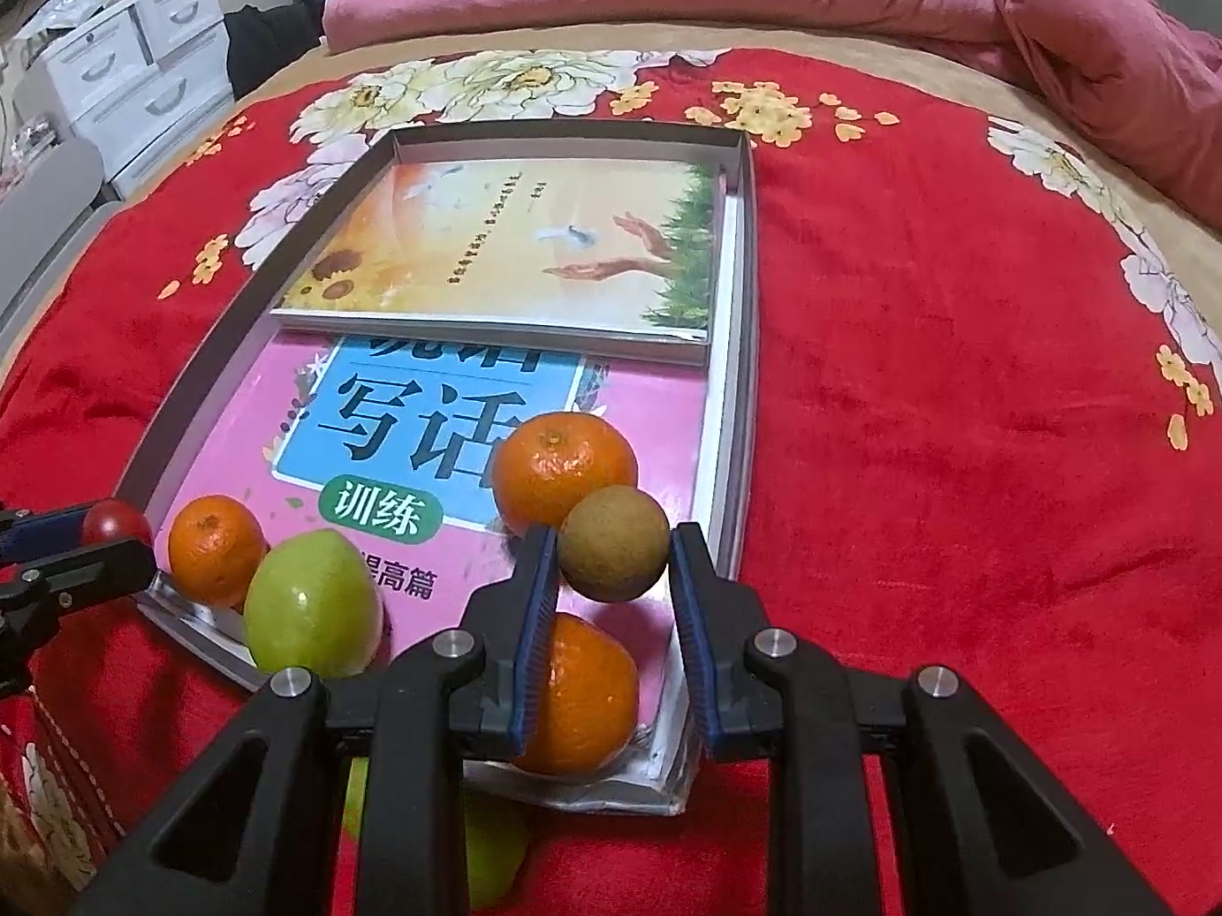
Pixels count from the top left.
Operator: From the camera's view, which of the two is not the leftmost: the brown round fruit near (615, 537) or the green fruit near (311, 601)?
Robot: The brown round fruit
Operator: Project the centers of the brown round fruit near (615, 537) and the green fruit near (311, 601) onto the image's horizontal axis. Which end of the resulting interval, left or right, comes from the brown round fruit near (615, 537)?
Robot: Right
